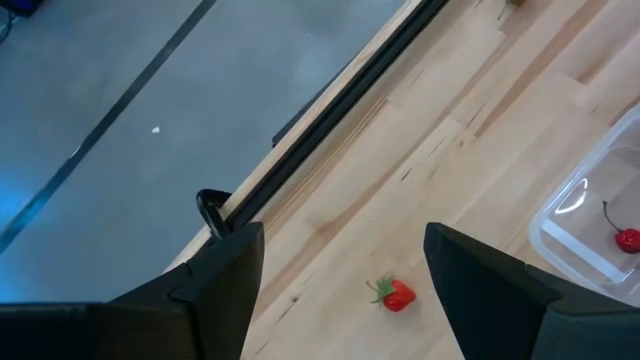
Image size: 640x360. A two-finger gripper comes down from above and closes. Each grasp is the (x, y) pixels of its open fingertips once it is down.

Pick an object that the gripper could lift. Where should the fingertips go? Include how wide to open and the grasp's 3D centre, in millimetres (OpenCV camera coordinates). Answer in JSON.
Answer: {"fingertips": [[389, 317], [404, 271]], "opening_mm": 52, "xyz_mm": [82, 123, 357]}

